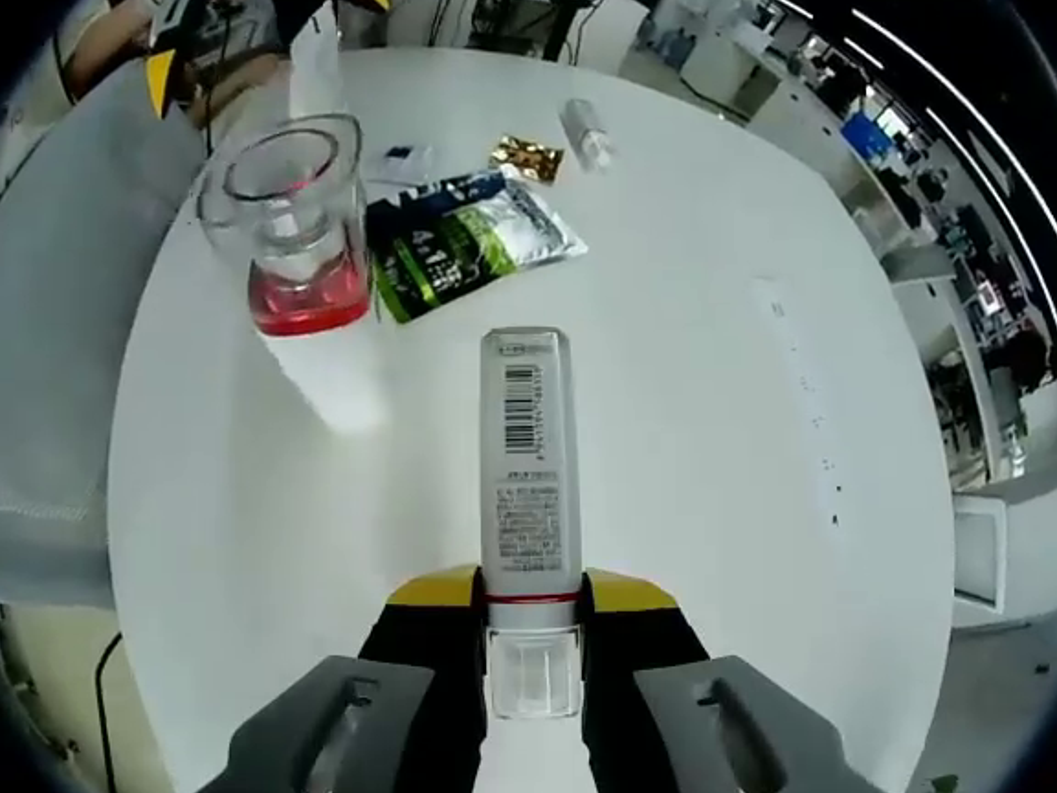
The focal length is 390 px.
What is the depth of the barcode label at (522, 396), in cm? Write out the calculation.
Actual size ≈ 2.6 cm
Opposite edges: (521, 365), (524, 452)
Size in the image = √((524 - 521)² + (452 - 365)²) = 87 px
Distance from the camera = focal length × actual size / size in the image = 390 × 2.6 / 87 = 11.7 cm
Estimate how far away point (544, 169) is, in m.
0.321
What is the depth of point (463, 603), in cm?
8.2
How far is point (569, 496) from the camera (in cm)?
10.8
